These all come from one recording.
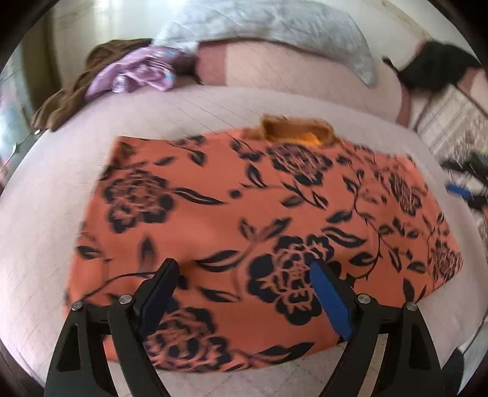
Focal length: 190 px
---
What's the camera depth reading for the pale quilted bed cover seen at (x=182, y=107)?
Maybe 0.326 metres.
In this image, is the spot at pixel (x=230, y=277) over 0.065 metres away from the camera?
Yes
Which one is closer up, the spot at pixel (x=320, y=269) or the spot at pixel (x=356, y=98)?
The spot at pixel (x=320, y=269) sits closer.
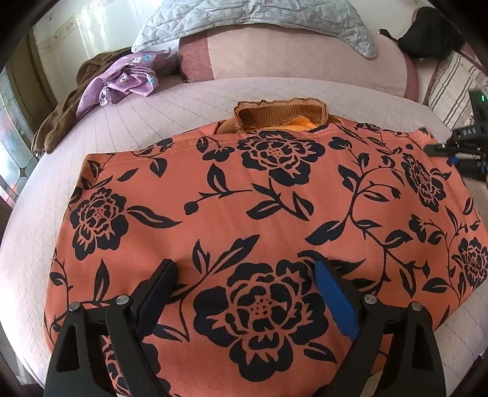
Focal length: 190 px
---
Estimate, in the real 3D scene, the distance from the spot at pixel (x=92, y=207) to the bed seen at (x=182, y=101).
My estimate is 0.275 metres.
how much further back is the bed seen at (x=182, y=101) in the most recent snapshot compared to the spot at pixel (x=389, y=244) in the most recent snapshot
The bed seen at (x=182, y=101) in the most recent snapshot is 0.214 metres farther back.
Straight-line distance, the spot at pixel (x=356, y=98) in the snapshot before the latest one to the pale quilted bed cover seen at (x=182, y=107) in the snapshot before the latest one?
About 0.532 metres apart.
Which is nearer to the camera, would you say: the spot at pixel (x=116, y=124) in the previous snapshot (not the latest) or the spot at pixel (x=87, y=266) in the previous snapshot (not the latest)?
Going with the spot at pixel (x=87, y=266) in the previous snapshot (not the latest).
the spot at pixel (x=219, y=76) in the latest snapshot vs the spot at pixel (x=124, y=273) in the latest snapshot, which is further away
The spot at pixel (x=219, y=76) in the latest snapshot is more distant.
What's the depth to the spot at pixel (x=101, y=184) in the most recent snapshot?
0.158 metres from the camera.
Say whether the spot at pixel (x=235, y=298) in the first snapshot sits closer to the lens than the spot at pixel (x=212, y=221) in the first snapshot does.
Yes
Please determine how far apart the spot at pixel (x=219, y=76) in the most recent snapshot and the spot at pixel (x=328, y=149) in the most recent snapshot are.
Estimated: 0.424 metres.
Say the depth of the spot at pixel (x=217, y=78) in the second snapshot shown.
The spot at pixel (x=217, y=78) in the second snapshot shown sits about 0.420 metres away.
